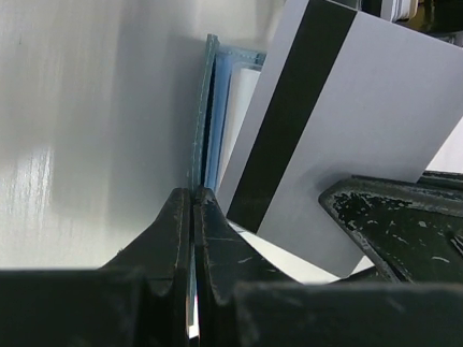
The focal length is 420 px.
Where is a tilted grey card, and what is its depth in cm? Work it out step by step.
Position in the image: (369, 112)
Opposite edges: (249, 105), (423, 170)
Span in the image = sqrt((423 - 249)^2 + (170 - 105)^2) = 186 px
Real span ≈ 5.5 cm
Depth = focal length * real span / span in the image = 420 * 5.5 / 186 = 12.4 cm
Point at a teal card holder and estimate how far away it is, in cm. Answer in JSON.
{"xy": [210, 117], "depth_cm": 14.0}
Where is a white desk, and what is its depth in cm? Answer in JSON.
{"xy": [3, 101], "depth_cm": 14.5}
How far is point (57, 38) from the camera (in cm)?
15.1
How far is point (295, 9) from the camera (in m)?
0.115
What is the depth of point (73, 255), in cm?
18.2
